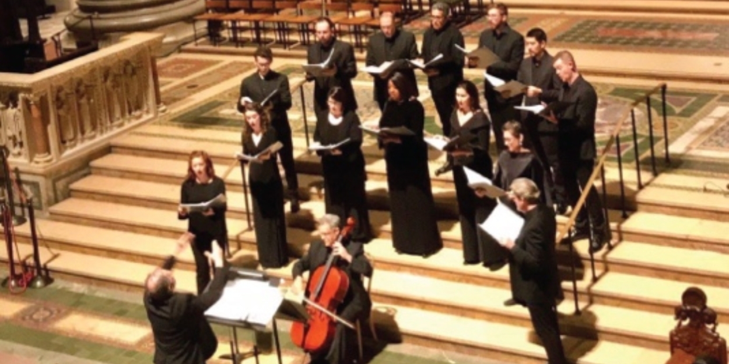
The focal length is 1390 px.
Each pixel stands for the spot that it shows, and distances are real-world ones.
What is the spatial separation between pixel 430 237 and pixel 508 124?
66.4 inches

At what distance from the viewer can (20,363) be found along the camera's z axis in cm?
1112

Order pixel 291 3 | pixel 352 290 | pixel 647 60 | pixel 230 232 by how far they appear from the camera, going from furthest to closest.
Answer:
1. pixel 291 3
2. pixel 647 60
3. pixel 230 232
4. pixel 352 290

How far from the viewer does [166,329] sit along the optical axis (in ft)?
30.8

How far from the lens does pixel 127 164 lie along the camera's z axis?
46.9 ft

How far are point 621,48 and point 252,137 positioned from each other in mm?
6266

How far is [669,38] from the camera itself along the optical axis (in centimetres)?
1658

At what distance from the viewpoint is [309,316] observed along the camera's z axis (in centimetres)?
998

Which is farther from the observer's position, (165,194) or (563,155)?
(165,194)

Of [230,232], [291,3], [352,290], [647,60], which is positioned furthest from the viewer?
[291,3]

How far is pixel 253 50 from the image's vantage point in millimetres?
17938

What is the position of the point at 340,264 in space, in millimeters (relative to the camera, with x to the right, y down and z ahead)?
(-177, 601, 10148)

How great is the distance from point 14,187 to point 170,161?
158 centimetres

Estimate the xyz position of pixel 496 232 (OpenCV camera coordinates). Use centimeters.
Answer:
(92, 35, 967)

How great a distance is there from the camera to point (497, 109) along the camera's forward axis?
479 inches

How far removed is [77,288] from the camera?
12.9 metres

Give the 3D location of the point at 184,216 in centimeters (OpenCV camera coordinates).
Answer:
(-145, 28, 1121)

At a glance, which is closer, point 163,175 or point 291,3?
point 163,175

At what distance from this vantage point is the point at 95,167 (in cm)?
1438

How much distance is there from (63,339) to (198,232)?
1599 millimetres

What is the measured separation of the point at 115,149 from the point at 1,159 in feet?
4.21

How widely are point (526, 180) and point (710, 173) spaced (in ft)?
10.0

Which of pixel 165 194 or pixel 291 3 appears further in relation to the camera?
pixel 291 3
